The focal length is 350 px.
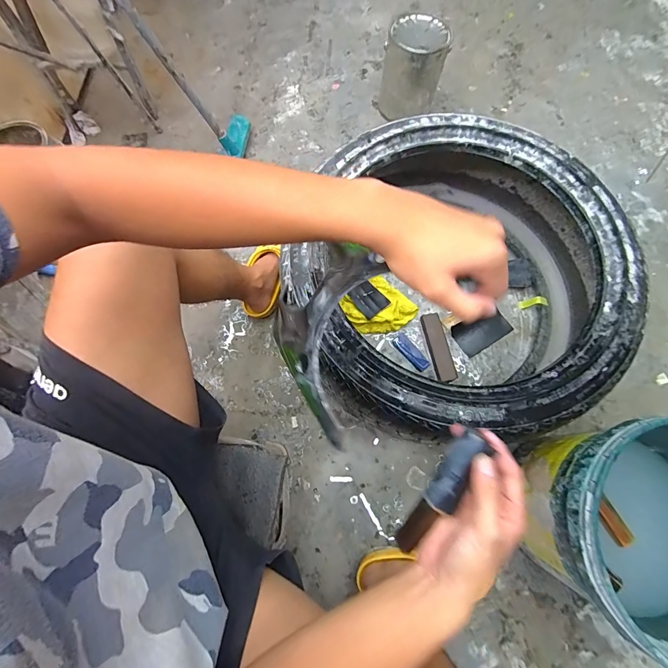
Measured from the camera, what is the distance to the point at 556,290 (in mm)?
865

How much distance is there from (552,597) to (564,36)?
5.405 feet

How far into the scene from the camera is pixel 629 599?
57.3 centimetres

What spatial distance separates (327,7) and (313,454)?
1511 mm

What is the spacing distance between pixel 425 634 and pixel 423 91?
47.70 inches

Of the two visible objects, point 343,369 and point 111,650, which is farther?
point 343,369

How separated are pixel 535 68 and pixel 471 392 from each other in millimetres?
1213

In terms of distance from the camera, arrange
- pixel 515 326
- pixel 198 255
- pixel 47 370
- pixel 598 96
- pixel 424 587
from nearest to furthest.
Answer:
pixel 424 587
pixel 47 370
pixel 198 255
pixel 515 326
pixel 598 96

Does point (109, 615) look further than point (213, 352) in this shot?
No

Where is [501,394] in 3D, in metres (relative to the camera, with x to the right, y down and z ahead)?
(0.270, 0.098, 0.560)

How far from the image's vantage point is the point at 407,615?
11.24 inches

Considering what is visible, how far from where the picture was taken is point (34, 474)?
8.31 inches

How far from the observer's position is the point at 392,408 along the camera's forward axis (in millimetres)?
554

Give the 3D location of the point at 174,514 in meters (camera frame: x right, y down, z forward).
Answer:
(-0.160, 0.182, 0.350)

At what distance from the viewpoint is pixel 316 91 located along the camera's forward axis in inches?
43.47

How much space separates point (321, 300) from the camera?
1.134 feet

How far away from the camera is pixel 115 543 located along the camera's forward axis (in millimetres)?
279

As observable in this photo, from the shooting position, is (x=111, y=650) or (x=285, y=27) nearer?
(x=111, y=650)

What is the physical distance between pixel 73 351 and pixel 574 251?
990 mm

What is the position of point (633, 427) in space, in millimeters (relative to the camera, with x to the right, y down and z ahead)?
(410, 127, 476)

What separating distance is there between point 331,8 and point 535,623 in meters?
1.85

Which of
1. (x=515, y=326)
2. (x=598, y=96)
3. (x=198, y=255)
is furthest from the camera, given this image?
(x=598, y=96)

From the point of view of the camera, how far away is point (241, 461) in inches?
21.84
